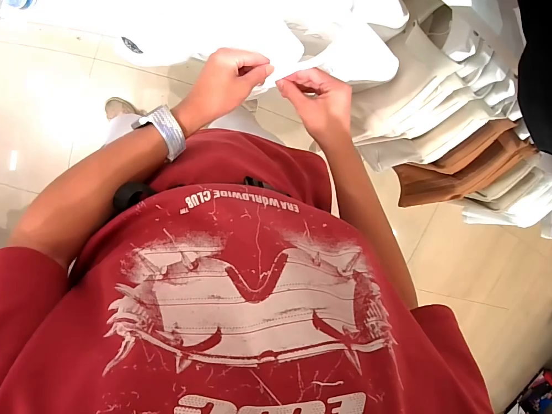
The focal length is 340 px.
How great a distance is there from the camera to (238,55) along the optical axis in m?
0.368

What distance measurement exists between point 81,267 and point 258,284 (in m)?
0.183

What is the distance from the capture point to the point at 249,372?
197mm

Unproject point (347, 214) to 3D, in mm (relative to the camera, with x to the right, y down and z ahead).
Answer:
(90, 9, 422)

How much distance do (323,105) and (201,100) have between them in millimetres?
144

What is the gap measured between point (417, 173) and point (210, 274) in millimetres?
678

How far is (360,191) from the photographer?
1.347 feet

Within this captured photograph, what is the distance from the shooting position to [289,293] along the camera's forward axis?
22.5cm

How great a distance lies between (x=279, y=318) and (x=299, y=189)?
20.5 cm

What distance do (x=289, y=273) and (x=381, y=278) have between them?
0.100 m

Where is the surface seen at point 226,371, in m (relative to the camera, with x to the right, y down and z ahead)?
(-0.028, 0.104, 0.194)

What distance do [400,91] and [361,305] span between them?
418mm

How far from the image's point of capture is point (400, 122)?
1.784 ft

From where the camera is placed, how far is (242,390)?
0.184 m

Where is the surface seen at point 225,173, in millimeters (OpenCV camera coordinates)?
(-50, -34, 334)

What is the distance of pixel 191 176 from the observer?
12.98 inches

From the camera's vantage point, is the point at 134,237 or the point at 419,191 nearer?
the point at 134,237

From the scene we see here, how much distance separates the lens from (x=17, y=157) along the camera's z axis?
3.553ft

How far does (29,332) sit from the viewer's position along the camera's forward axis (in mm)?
170
